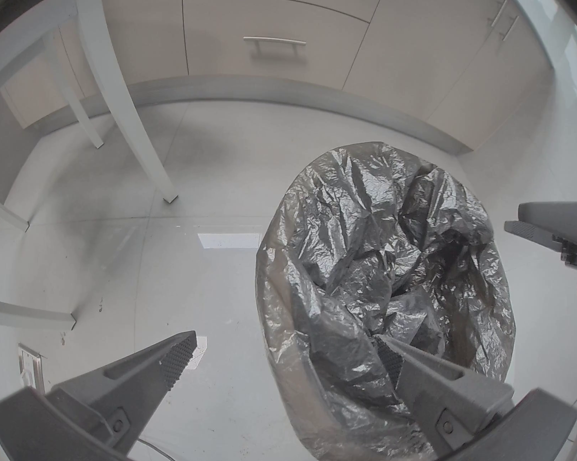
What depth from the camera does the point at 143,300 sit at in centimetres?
24.9

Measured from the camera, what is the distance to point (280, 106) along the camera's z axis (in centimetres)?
56.8

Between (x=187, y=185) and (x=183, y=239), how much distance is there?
12.9 cm

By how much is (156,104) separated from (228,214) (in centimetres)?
54.5

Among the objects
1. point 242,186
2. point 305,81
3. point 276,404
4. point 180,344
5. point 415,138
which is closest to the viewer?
point 180,344

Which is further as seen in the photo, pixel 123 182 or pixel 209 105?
pixel 209 105

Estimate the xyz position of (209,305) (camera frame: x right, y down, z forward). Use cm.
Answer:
(-13.1, 12.4, 27.4)

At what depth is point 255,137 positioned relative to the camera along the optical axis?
0.470 meters

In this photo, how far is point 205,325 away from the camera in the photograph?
0.259 metres

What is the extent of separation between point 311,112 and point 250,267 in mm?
569

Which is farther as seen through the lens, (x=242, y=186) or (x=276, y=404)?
(x=242, y=186)

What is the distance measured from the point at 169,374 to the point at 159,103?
0.774m

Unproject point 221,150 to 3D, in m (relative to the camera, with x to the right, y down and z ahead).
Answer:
(-0.165, -0.202, 0.426)

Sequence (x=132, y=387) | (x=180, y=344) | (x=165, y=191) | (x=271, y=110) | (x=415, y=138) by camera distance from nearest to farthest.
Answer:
(x=132, y=387)
(x=180, y=344)
(x=165, y=191)
(x=271, y=110)
(x=415, y=138)

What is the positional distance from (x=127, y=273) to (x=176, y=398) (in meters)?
0.234

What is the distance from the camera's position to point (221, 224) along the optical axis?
34.2 centimetres

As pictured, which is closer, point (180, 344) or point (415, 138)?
point (180, 344)

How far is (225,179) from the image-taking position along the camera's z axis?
390 millimetres

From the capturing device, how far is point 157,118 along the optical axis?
0.446m

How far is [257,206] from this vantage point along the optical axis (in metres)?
0.376

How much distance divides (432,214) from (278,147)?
42.1 centimetres

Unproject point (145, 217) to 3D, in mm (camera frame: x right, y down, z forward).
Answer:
(-289, -31, 313)

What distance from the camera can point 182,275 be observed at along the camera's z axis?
284mm
